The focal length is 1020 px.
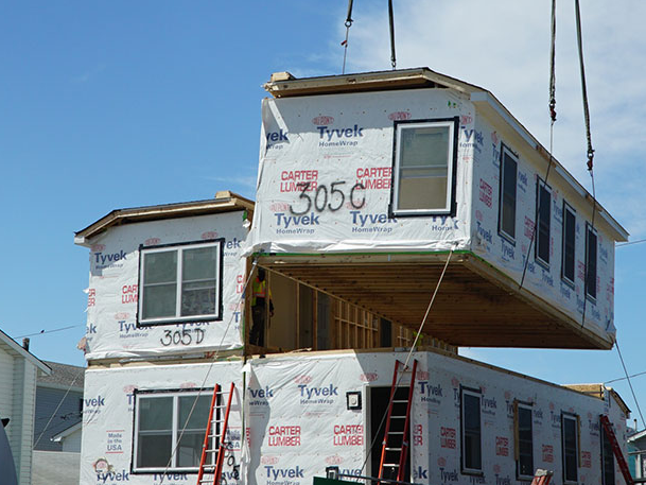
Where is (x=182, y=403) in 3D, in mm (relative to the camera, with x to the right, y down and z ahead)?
(-2889, 3326, 21002)

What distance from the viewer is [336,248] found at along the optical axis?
17.2 meters

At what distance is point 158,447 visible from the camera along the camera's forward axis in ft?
69.1

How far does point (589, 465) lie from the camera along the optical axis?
2672 centimetres

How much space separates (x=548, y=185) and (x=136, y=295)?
9016mm

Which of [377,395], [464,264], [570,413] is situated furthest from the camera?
[570,413]

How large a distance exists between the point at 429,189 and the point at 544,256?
434 centimetres

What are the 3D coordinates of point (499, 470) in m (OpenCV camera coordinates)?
(3.60, 4.66, 20.95)

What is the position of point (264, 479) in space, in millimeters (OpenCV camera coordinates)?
(-1131, 4583, 19763)

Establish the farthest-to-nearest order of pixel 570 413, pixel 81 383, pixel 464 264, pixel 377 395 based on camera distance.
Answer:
pixel 81 383
pixel 570 413
pixel 377 395
pixel 464 264

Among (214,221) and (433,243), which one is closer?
(433,243)

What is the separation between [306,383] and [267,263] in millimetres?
3202

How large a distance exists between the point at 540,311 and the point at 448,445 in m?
3.26

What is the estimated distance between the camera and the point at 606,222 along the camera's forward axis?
79.5ft

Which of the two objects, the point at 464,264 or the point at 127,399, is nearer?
the point at 464,264

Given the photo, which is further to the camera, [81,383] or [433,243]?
[81,383]

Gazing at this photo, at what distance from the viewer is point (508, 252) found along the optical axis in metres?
18.2

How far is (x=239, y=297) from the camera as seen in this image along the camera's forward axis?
68.8 ft

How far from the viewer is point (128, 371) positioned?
21661mm

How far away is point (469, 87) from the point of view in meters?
16.9

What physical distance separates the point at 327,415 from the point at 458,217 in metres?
5.00

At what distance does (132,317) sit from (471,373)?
24.0ft

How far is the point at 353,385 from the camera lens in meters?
19.2
